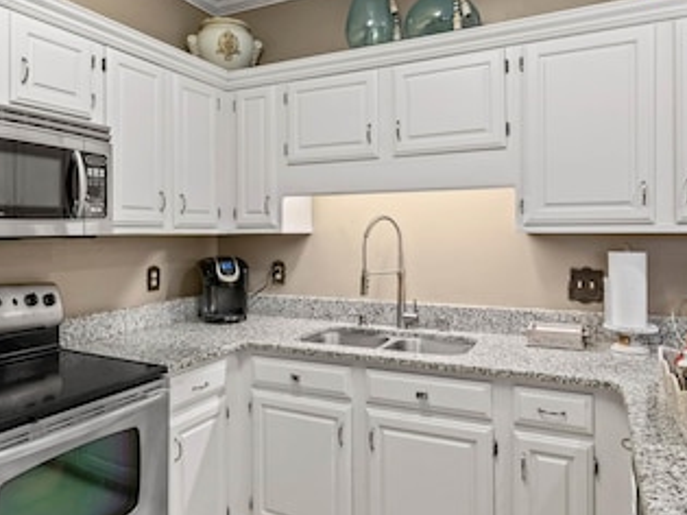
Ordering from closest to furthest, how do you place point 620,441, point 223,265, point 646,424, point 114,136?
point 646,424
point 620,441
point 114,136
point 223,265

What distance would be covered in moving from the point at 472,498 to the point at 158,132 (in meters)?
1.91

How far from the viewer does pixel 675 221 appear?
6.82ft

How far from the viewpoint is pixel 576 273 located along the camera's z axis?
8.06 ft

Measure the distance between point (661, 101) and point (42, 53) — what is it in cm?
220

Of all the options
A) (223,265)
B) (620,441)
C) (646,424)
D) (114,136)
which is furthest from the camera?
(223,265)

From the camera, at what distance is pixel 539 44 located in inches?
87.6

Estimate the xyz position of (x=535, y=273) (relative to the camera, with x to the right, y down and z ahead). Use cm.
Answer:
(83, 7, 254)

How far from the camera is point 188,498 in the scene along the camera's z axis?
216cm

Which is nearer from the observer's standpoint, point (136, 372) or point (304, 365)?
point (136, 372)

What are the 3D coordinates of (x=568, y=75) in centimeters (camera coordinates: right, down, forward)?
(85, -70, 219)

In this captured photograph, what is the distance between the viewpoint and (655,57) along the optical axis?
2.07 meters

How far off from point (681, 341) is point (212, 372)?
6.00ft

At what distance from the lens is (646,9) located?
207 cm

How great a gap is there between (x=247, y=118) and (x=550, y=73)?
142cm

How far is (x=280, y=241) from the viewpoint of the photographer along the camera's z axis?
10.2 feet

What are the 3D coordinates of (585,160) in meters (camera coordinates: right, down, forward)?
(0.91, -0.37, 2.19)

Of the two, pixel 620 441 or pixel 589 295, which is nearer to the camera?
pixel 620 441

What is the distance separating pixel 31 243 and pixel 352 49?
1628 millimetres

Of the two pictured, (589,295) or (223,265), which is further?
(223,265)

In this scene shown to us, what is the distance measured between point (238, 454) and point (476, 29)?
202 cm

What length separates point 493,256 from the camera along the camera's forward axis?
261cm

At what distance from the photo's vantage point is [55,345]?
2.20m
